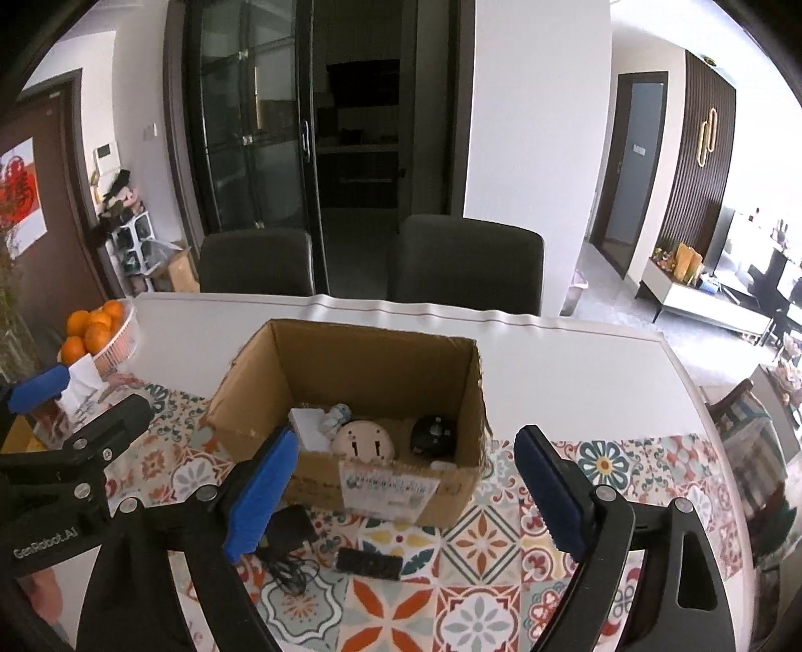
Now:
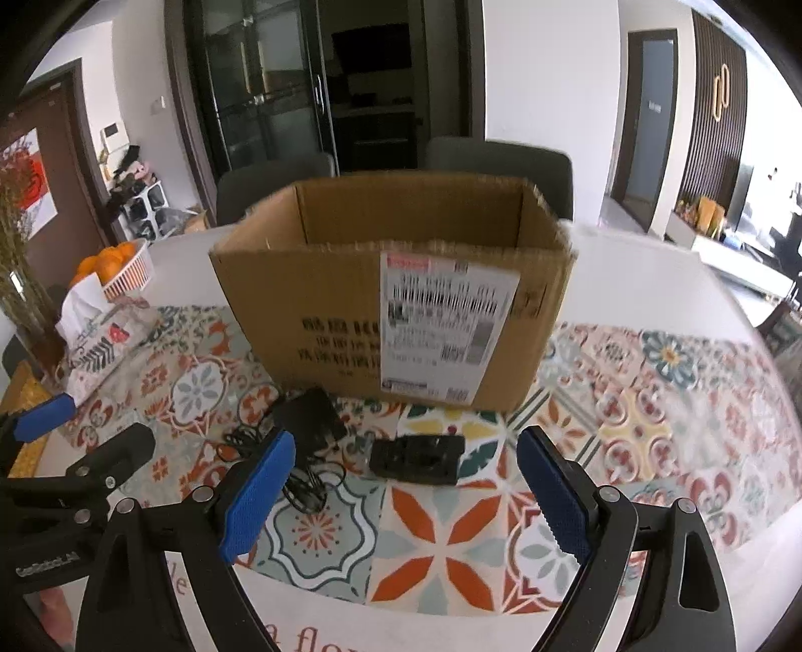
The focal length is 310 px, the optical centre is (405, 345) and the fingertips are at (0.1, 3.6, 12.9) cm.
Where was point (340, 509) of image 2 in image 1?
[316, 592]
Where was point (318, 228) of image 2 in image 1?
[292, 359]
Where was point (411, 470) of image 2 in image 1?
[366, 572]
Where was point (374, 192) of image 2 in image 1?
[340, 341]
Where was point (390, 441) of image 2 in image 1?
[351, 549]
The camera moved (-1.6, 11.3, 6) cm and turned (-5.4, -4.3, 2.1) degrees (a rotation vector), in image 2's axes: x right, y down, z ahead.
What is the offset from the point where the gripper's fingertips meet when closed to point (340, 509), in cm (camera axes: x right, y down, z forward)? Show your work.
Match in image 1: (316, 592)
Lens distortion: too large to triangulate
Estimated depth ≈ 20.9 cm
Right of the camera ≈ -4.9 cm
Down from the camera ≈ 12.5 cm
Offset = (right, down, depth) - fingertips = (-4.9, 12.5, 20.9) - (0.1, 3.6, 12.9) = (-5.0, 8.9, 8.0) cm
Between the fingers? no
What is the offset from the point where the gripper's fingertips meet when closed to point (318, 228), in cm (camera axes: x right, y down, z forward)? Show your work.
Match in image 1: (292, 359)
Lens distortion: too large to triangulate
Estimated depth ≈ 31.1 cm
Right of the camera ≈ -9.5 cm
Down from the camera ≈ -12.7 cm
Offset = (right, down, depth) - fingertips = (-9.5, -12.7, 31.1) - (0.1, 3.6, 12.9) = (-9.6, -16.3, 18.2) cm
Between the fingers? no
